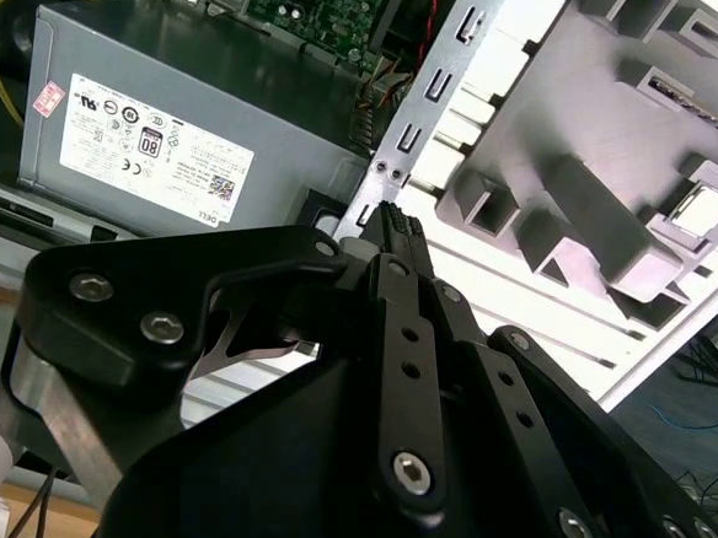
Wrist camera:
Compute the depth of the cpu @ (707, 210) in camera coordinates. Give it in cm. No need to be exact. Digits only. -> 36
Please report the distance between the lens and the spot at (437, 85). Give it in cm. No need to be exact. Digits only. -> 18
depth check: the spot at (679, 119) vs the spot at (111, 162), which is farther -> spot at (679, 119)
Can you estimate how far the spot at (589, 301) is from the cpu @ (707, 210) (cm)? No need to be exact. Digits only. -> 12
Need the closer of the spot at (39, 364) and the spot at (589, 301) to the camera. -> spot at (39, 364)
